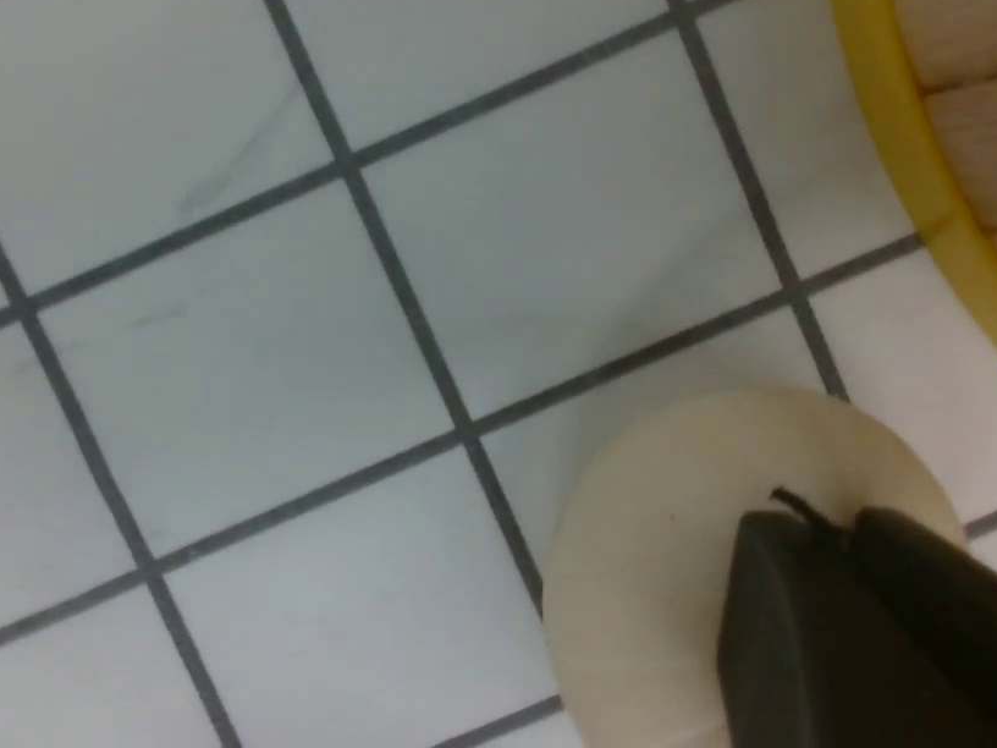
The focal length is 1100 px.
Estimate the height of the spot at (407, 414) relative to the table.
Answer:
0.0 cm
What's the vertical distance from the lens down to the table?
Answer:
15.2 cm
